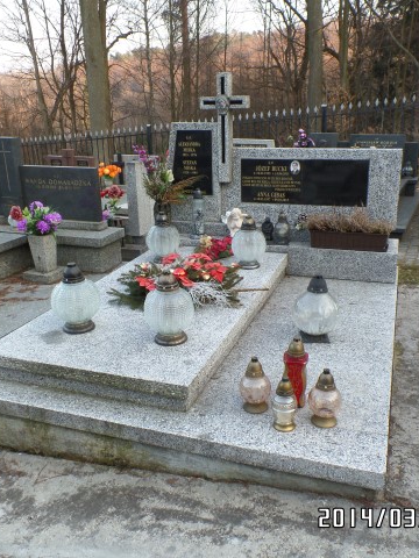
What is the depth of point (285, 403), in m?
1.713
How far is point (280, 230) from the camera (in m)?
3.603
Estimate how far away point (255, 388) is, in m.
1.956
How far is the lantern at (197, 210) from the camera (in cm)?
387.9
